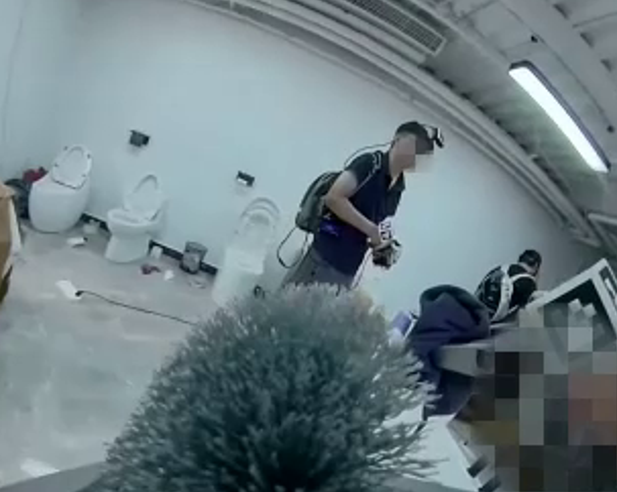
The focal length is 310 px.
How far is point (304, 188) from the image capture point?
3.082m

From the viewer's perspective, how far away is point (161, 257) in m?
2.823

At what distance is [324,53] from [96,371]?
10.322ft

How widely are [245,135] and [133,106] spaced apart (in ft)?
3.684

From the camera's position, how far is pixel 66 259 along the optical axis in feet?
6.085

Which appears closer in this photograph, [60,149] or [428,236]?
[60,149]

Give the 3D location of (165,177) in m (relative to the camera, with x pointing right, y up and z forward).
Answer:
(-1.349, 0.711, 2.800)

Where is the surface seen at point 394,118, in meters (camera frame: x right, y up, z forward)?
(0.868, 1.257, 3.111)

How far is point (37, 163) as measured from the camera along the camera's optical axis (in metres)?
2.381

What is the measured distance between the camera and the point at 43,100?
2.183 m

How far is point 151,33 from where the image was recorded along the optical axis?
2.484 metres

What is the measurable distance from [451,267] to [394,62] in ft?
7.231

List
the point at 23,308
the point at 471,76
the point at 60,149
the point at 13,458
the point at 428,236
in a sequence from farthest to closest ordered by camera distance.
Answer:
the point at 428,236 → the point at 471,76 → the point at 60,149 → the point at 23,308 → the point at 13,458

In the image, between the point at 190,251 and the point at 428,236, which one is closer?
the point at 190,251

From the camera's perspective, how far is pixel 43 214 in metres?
2.028

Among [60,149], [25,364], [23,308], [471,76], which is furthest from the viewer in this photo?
[471,76]

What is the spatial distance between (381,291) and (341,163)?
4.659 feet

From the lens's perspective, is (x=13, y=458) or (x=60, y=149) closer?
(x=13, y=458)

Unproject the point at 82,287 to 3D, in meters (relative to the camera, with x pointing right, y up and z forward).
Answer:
(-1.471, -0.233, 1.654)

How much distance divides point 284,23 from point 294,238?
202.7 centimetres

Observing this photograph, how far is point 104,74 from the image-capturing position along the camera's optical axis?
2444 mm

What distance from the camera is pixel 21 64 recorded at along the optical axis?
1743 mm

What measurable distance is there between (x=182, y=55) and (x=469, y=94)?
2.874 m
